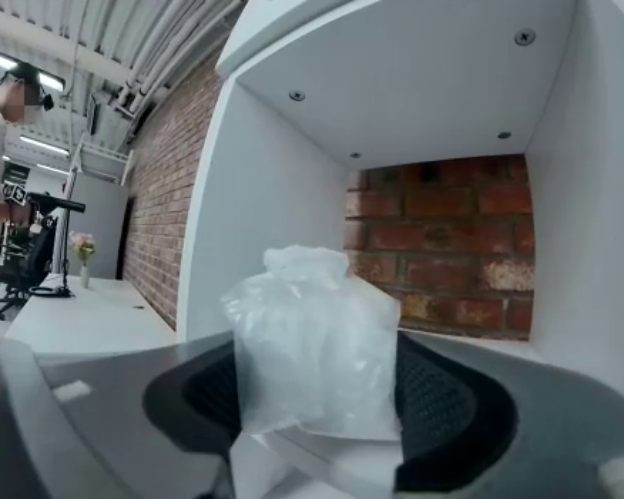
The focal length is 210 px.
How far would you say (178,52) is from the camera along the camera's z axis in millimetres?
1124

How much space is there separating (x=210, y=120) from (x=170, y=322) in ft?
3.04

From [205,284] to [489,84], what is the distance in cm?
27.0

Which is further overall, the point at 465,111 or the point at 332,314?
the point at 465,111

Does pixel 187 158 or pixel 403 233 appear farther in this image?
pixel 187 158

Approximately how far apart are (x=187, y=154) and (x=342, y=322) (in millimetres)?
1194

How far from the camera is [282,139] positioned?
0.20 meters

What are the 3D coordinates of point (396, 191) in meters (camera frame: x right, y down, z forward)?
(0.152, -0.102, 0.358)

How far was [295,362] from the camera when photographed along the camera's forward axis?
0.233 ft

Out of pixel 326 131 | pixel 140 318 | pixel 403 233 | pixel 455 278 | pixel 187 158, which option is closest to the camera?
pixel 326 131

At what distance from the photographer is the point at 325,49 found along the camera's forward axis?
4.50 inches

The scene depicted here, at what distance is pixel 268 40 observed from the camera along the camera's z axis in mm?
124

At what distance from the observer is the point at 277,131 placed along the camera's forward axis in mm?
195

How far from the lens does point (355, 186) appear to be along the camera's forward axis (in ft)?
1.33

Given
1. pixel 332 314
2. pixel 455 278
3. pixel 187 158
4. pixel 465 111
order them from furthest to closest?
pixel 187 158 > pixel 455 278 > pixel 465 111 > pixel 332 314

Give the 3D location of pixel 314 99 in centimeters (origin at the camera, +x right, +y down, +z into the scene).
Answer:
(0.0, -13.8, 17.0)

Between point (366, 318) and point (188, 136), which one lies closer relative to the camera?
point (366, 318)

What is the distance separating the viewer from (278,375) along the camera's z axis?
7.3 cm

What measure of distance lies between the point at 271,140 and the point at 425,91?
0.481ft

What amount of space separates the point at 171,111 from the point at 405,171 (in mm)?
1895

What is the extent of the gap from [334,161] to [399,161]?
9.3cm

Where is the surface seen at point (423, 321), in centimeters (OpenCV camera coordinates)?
(18.0, 12.1, 32.0)

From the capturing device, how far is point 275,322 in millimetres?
71
